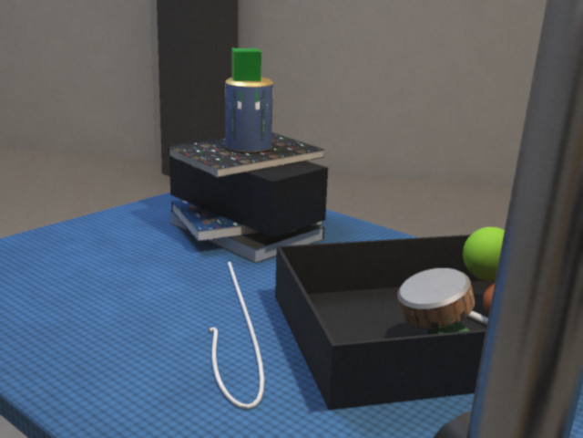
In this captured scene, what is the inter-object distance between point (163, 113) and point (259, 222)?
2786 mm

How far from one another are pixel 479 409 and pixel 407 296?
16.25 inches

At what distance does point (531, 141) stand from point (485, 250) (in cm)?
53.8

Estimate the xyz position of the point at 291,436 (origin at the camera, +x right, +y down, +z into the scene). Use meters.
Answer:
(0.000, 0.209, 0.677)

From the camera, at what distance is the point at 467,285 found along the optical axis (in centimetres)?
80.0

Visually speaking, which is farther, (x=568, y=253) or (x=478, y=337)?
(x=478, y=337)

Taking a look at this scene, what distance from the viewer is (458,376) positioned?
0.743 meters

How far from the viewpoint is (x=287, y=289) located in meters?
0.878

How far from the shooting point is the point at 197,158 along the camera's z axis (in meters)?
1.068

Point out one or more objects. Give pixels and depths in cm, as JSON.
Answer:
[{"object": "can", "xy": [249, 116], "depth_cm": 107.8}]

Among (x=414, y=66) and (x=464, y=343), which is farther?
(x=414, y=66)

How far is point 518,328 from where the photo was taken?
14.57 inches

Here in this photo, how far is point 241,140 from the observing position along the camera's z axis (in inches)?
42.99

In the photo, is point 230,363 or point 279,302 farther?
point 279,302

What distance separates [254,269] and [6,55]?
3.563m

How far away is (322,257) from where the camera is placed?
94.6 cm

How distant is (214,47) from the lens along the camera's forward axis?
3566mm

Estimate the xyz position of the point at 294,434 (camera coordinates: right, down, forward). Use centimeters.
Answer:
(0.3, 20.8, 68.0)
